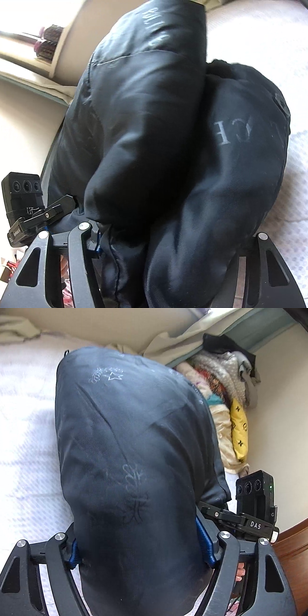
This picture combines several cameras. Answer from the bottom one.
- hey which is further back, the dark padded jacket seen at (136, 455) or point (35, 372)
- Point (35, 372)
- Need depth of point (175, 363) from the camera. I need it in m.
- About 0.629 m
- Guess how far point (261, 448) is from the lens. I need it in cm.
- About 79.1 cm
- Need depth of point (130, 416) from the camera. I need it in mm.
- About 86 mm
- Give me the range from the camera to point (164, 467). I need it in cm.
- About 8.1 cm
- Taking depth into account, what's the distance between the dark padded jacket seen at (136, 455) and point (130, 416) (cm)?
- About 2.6 cm
